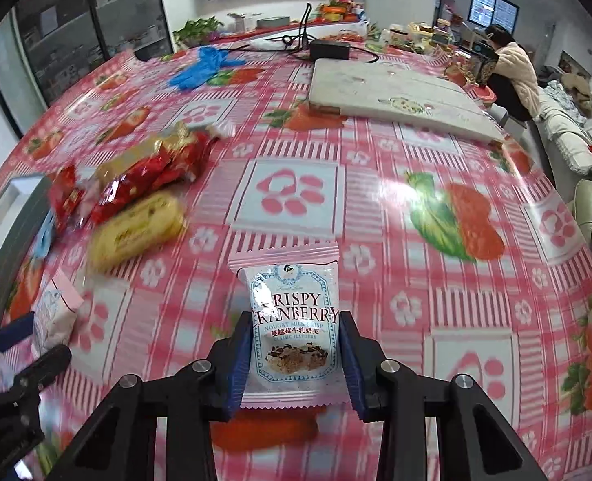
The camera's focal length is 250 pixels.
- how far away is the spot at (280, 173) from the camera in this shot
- Looks like 18.5 centimeters.
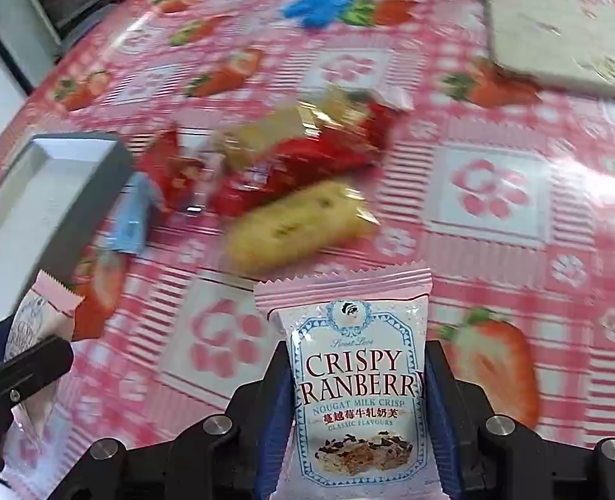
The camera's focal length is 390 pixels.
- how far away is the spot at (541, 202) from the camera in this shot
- Looks like 19.5 centimeters.
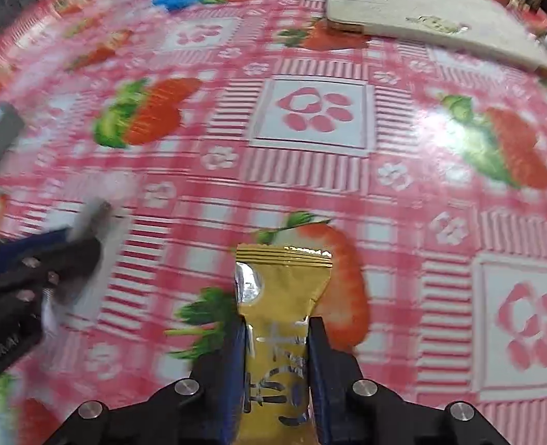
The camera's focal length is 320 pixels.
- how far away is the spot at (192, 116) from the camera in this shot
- Looks like 20.2 centimeters.
